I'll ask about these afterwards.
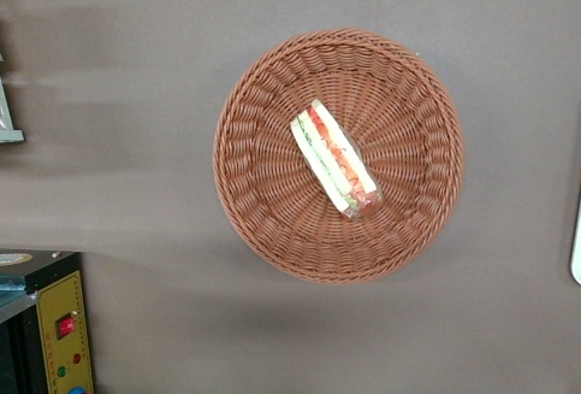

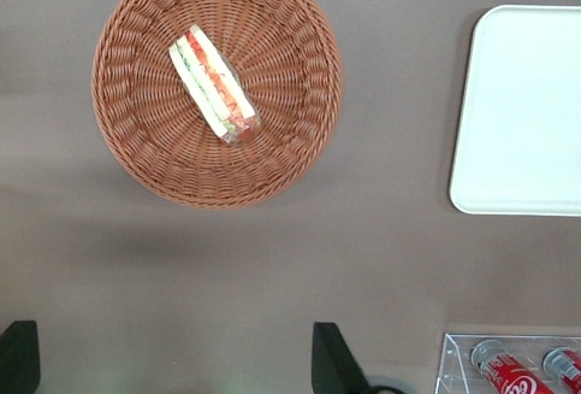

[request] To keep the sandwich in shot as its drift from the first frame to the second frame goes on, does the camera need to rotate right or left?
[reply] Left.
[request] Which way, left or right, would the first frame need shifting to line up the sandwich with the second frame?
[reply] Left.
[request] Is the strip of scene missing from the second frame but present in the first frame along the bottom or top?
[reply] Top.
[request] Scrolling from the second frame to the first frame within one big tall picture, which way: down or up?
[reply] Up.
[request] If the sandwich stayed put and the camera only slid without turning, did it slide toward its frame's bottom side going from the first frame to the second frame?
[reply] Yes.
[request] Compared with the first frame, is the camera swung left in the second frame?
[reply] No.
